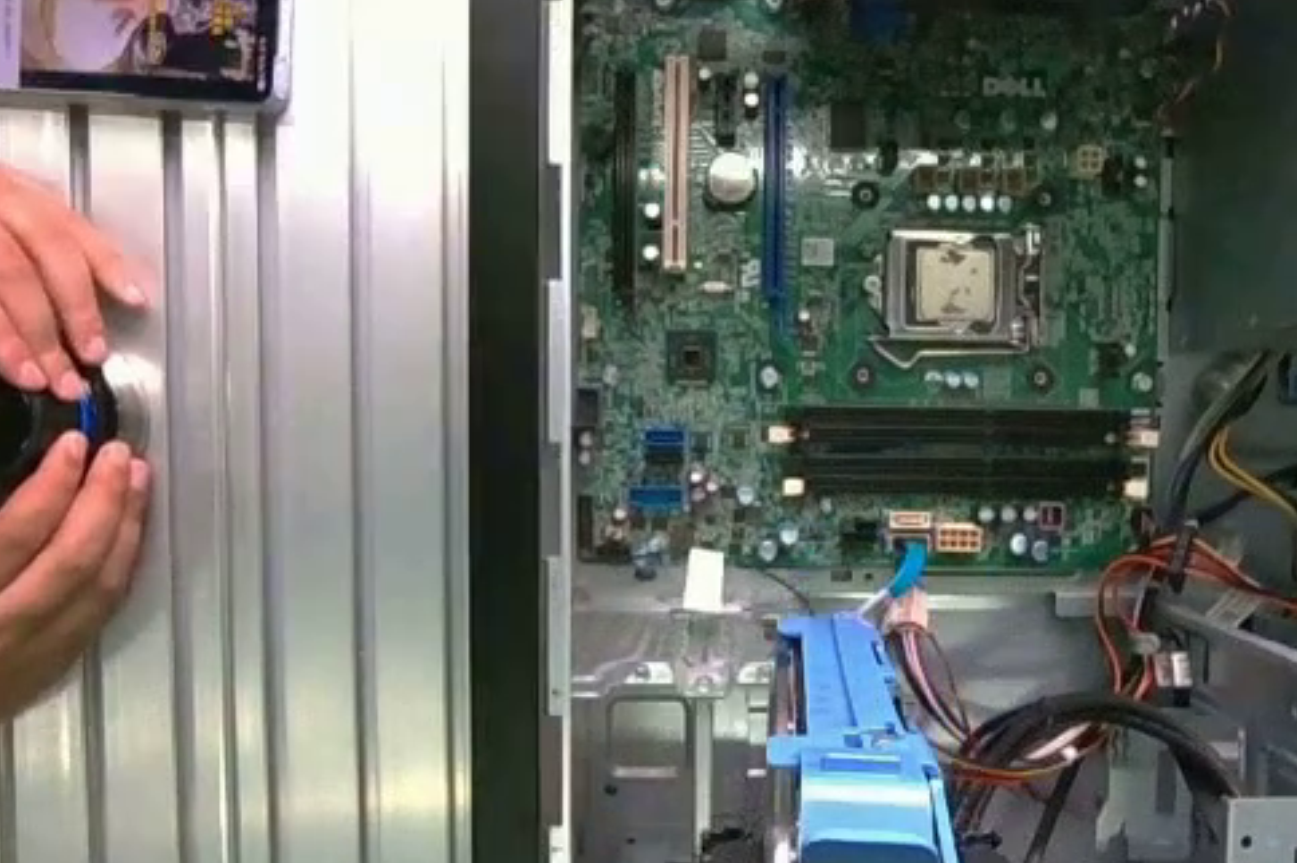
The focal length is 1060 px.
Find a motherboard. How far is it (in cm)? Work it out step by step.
Pixel: (869, 255)
Edge pixels: (870, 560), (875, 38)
Size in pixels = sqrt((875 - 870)^2 + (560 - 38)^2) = 522 px
True size ≈ 21.7 cm
Distance from the camera = focal length * true size / size in pixels = 1060 * 21.7 / 522 = 44.1 cm
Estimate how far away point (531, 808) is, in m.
0.290
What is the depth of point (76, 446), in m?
0.419
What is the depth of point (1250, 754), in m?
0.361
